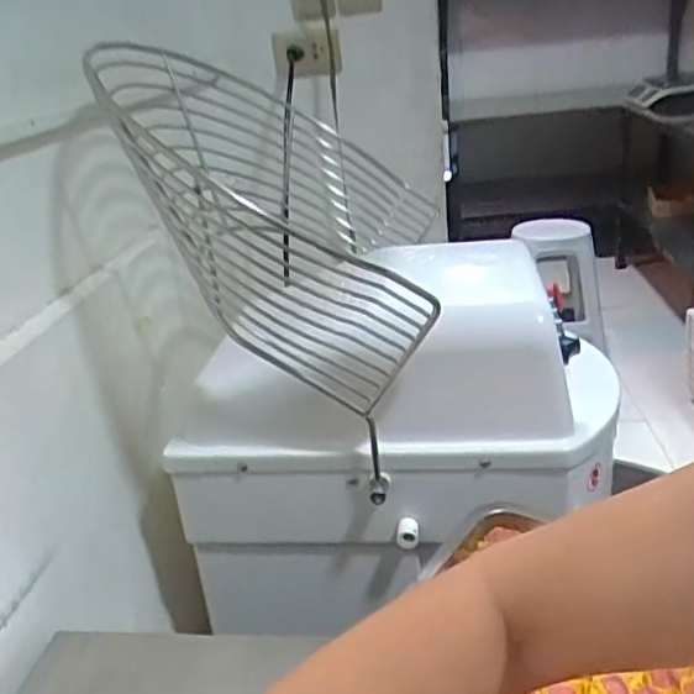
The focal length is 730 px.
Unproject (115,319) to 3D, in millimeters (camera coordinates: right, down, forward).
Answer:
(-289, -35, 906)

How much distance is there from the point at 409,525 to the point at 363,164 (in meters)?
0.54

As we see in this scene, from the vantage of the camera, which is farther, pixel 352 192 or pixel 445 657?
pixel 352 192

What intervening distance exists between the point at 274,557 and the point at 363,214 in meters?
0.50

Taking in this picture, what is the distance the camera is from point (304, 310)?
27.16 inches

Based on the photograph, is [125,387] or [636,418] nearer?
[125,387]

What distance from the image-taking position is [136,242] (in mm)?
1001

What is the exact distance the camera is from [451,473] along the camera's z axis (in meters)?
0.78

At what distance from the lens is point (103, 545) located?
0.80m

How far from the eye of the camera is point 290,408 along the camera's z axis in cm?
77.1

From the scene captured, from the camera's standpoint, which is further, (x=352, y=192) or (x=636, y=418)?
(x=636, y=418)

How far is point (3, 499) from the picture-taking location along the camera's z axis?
0.66 meters

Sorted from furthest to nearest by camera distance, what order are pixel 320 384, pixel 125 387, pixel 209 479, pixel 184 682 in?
pixel 125 387 > pixel 209 479 > pixel 320 384 > pixel 184 682

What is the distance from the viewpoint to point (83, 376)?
81.3cm

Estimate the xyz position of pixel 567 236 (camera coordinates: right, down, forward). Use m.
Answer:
(0.744, -0.373, 2.447)

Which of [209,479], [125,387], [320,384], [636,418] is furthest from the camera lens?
[636,418]

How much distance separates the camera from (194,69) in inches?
37.32

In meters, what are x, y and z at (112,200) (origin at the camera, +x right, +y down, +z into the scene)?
(-0.307, -0.192, 0.950)

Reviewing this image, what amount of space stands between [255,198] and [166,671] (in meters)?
0.65

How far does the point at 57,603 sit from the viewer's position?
0.71m

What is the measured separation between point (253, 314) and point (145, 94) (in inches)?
14.63

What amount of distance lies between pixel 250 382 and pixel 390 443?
16.3 centimetres

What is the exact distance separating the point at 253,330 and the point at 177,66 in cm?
42.9
